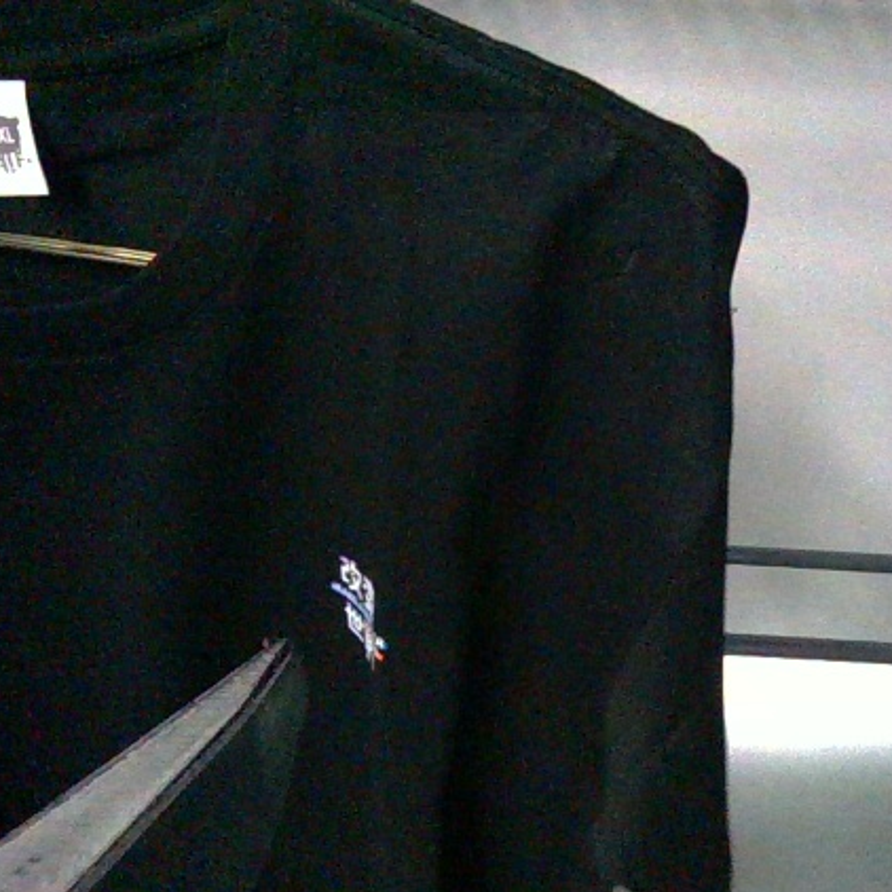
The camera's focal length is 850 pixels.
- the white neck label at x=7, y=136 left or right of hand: left
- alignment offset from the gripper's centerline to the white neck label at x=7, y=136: left by 15.5 centimeters, up by 4.4 centimeters
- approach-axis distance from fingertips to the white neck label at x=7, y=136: 16.1 centimeters
